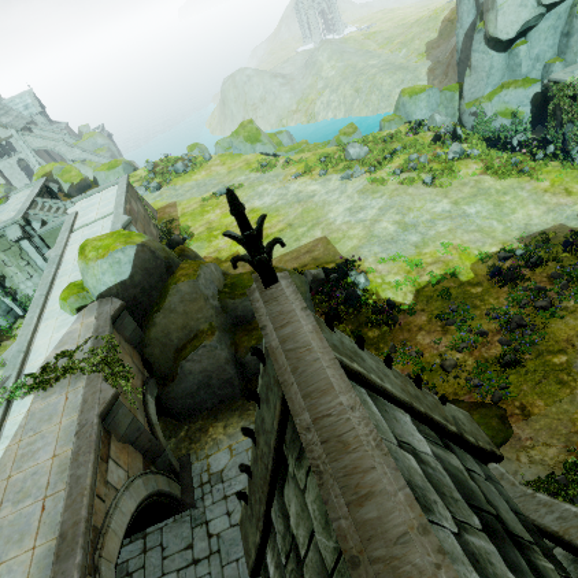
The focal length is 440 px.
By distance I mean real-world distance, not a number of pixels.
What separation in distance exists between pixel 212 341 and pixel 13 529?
8451 millimetres

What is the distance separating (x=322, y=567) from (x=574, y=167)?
1087 inches

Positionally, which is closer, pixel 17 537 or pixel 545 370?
pixel 17 537

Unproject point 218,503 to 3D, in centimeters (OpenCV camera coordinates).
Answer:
(-236, 726, 1419)

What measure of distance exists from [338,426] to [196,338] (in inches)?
598

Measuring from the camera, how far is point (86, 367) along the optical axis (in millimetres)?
13639

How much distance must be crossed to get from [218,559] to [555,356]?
13484 millimetres

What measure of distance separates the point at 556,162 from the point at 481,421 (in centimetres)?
1854

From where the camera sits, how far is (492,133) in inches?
1197

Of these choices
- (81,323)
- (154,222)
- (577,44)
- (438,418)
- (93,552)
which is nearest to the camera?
(438,418)

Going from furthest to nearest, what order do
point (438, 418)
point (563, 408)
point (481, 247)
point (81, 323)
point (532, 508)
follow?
point (481, 247) → point (81, 323) → point (563, 408) → point (532, 508) → point (438, 418)

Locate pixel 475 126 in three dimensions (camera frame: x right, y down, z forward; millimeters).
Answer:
(12809, -10891, 30778)

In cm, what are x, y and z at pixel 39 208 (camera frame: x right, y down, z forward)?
(-1635, -508, 2985)

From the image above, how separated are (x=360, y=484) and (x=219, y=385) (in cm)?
1600

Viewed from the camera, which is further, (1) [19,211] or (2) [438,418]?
(1) [19,211]

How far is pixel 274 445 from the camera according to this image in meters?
3.95

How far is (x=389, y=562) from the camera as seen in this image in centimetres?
179

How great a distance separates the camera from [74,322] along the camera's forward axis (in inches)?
687

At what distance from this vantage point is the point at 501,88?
29.8 metres

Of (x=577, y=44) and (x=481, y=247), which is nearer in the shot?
(x=481, y=247)

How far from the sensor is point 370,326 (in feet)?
63.8

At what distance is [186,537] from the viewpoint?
1357 centimetres

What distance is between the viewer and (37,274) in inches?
1177
